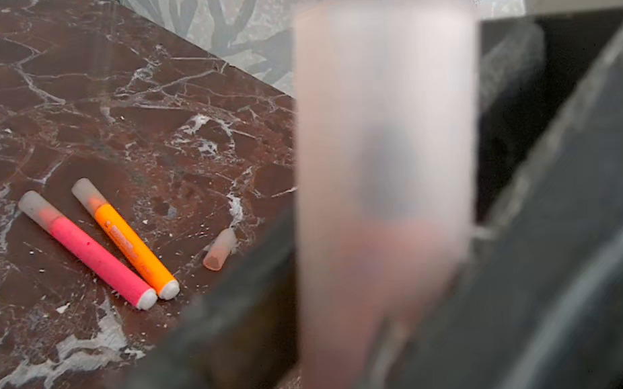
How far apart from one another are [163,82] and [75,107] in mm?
128

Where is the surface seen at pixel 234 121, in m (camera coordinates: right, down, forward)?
(-0.094, -0.091, 0.604)

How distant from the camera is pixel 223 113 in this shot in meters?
0.61

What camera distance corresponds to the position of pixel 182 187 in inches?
18.76

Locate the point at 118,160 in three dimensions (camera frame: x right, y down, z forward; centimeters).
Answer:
(-18.3, -3.4, 47.9)

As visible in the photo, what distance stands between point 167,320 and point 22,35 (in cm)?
43.4

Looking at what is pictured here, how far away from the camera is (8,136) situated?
18.09 inches

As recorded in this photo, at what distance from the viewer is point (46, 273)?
36.3cm

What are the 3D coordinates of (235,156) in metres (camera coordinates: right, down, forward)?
(-0.083, -0.043, 0.545)

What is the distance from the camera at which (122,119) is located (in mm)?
532

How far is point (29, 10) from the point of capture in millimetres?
652

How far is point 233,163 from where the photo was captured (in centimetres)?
53.5

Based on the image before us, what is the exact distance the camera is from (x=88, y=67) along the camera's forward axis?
59.0cm

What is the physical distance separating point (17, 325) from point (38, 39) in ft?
1.33

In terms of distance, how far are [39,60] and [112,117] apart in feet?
0.41

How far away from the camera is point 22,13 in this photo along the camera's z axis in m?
0.64
